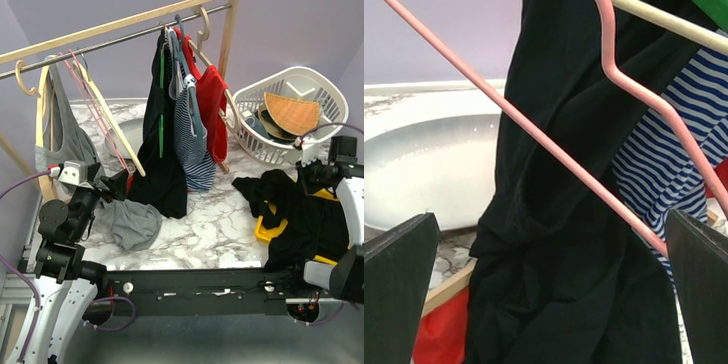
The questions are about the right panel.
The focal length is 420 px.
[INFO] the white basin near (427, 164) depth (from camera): 568 mm
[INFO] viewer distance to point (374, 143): 550 mm
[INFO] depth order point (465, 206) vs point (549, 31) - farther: point (465, 206)
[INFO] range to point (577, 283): 371 mm
